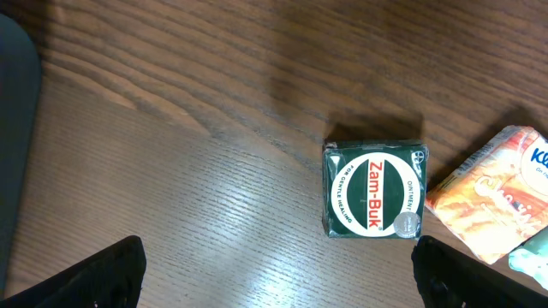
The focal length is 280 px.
Would lifting the green Zam-Buk box at (373, 169) straight up in the picture leave it on the left side of the image?
No
Is the snack bag at (488, 202) closer to the image's right edge than to its left edge?
Yes
If the green Zam-Buk box at (373, 169) were pushed directly away from the centre of the photo, which way would it move in the image, right or left?
Right
When adding a border on one side to centre the snack bag at (488, 202), which side is left without a border, right or left?
Left
